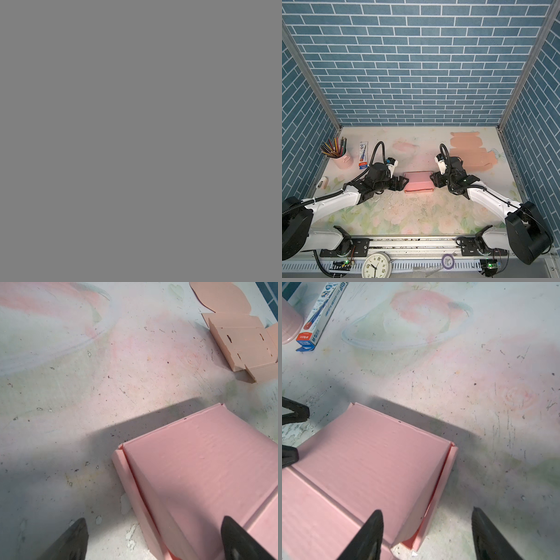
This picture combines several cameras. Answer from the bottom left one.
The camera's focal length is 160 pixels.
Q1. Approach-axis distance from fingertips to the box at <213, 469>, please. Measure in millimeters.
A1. The box at <213, 469>: 44mm.

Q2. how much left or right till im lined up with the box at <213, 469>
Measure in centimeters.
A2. It's 5.3cm right.

